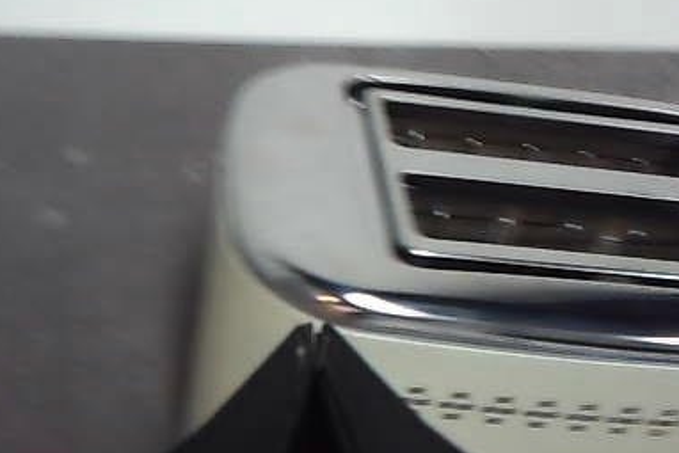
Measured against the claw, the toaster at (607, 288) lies right.
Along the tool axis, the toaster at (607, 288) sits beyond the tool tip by ten centimetres.
